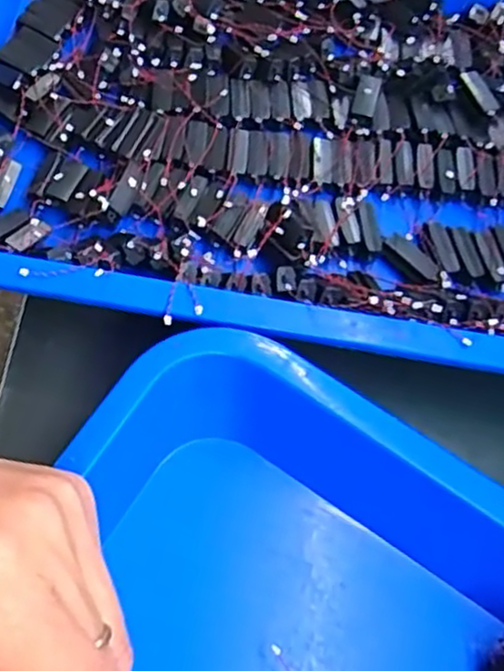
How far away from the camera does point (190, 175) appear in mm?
340

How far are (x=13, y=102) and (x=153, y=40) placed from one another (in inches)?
3.24

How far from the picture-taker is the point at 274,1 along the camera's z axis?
389 millimetres

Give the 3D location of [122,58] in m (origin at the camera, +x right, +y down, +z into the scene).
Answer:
(-0.068, -0.144, 0.348)

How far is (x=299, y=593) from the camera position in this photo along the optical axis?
0.956ft

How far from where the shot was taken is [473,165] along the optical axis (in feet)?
1.219

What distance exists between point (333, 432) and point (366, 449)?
0.042 ft

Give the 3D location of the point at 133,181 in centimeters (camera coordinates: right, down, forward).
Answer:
(-5.7, -7.5, 32.9)

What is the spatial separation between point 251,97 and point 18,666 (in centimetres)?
28.7

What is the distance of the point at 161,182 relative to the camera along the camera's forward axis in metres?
0.331

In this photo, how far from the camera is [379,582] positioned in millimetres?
298

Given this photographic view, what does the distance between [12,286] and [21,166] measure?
89mm

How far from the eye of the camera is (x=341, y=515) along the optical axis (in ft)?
0.993

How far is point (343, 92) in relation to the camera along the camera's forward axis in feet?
1.225

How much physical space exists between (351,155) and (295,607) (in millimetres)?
206

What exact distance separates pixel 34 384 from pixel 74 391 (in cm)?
1.7

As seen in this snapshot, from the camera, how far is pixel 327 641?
0.288 meters

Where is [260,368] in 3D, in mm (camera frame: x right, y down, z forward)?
(1, 10, 276)
